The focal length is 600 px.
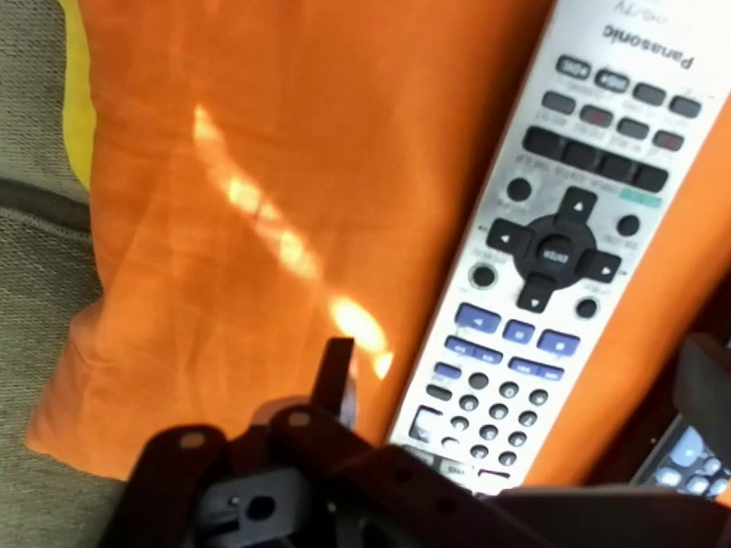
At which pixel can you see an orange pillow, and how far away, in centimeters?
(273, 126), 17.4 centimeters

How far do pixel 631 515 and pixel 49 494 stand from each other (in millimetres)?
489

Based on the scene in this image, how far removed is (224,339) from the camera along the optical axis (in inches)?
8.10

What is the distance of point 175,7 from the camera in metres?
0.169

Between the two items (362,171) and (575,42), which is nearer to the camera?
(575,42)

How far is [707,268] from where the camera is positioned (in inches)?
7.73

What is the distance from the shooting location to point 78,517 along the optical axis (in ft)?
1.576

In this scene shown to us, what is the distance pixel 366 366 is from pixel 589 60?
113 mm

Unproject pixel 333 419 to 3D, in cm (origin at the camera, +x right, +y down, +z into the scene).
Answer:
(-0.6, 2.8, 11.6)

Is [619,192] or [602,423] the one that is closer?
[619,192]

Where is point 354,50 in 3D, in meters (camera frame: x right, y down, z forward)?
(-0.003, -0.061, 0.164)

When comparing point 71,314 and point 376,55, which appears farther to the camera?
point 71,314

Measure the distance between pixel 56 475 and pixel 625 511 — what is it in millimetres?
473

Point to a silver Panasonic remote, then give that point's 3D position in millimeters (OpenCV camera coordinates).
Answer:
(550,258), at (55, -5, 175)

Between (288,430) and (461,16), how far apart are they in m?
0.116

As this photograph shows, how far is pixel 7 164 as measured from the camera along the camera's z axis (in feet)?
1.287

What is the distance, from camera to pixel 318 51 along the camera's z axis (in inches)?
6.51

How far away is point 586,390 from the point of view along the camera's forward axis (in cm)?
20.8

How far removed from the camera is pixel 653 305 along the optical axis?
19.7 cm
